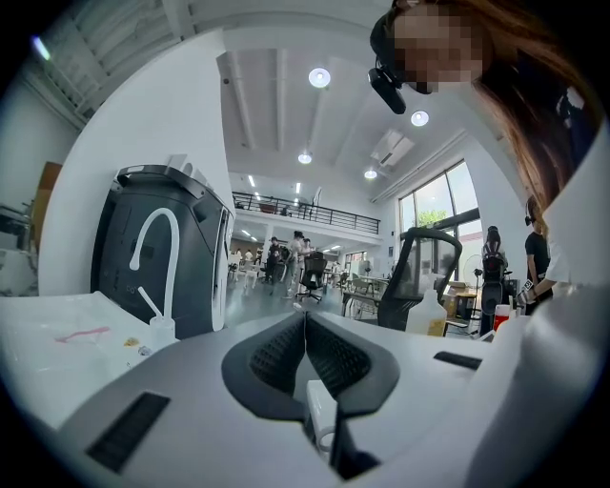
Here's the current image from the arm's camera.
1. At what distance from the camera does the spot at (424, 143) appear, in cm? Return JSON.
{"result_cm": 408.2}
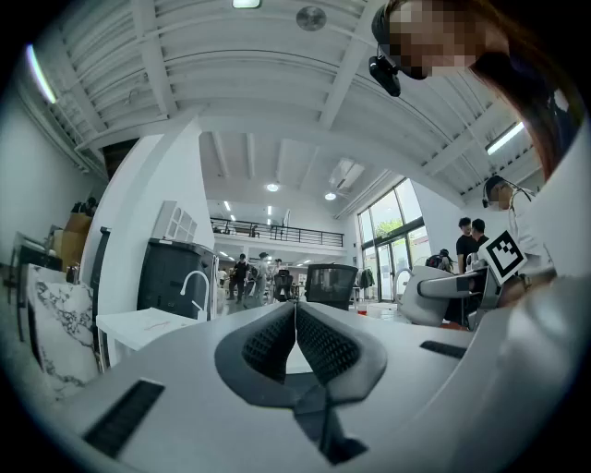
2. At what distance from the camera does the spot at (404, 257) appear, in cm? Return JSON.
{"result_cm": 474.3}
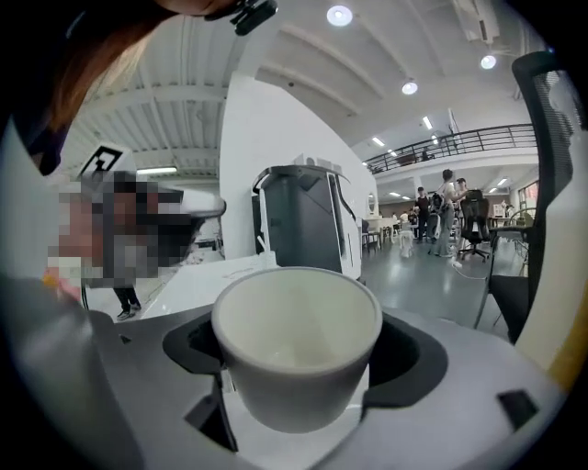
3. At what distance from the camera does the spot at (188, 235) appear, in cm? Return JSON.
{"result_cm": 13.6}
